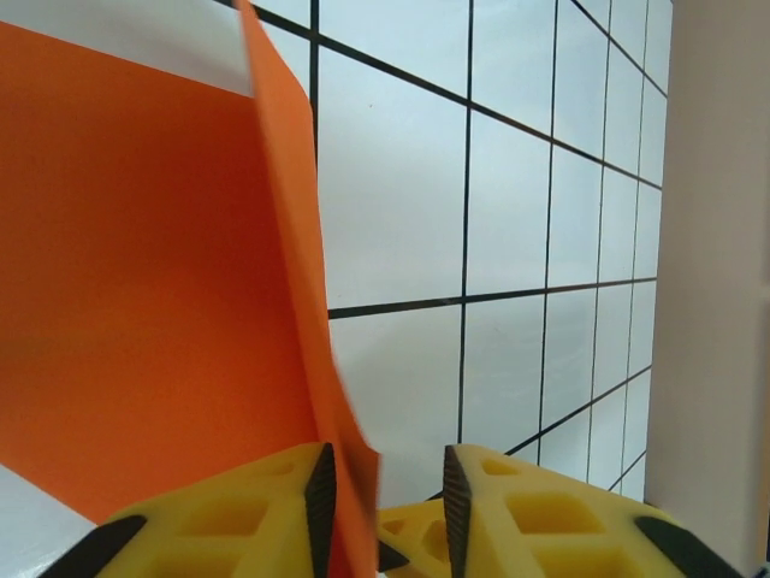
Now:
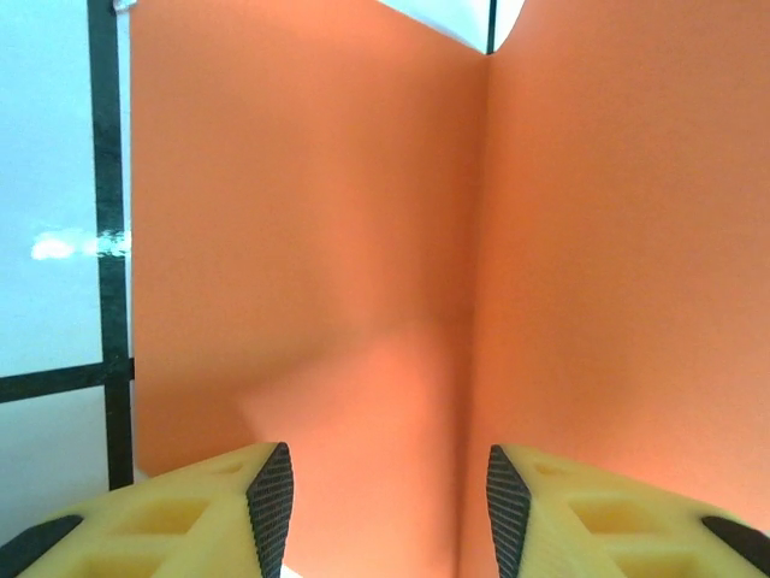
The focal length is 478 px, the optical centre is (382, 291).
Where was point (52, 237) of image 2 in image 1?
out of view
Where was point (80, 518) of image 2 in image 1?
on the gripper
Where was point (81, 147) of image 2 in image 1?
out of view
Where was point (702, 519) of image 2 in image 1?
on the gripper
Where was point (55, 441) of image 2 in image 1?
out of view
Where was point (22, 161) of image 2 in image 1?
out of view
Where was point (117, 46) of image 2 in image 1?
out of view
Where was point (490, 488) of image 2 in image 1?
on the gripper
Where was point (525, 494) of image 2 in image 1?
on the gripper
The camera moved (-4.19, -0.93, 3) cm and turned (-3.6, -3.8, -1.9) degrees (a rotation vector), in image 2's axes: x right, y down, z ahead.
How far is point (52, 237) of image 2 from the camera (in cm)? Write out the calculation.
Match in image 1: out of view, so can't triangulate
Depth by eye ≈ 7.2 cm
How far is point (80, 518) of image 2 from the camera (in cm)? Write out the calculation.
Match in image 1: it moves with the camera, so can't triangulate
Depth by eye ≈ 6.3 cm
